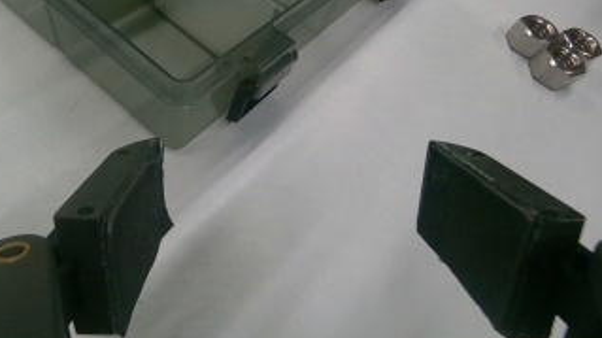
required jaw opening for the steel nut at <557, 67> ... 0.023m
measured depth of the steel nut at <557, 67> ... 0.203m
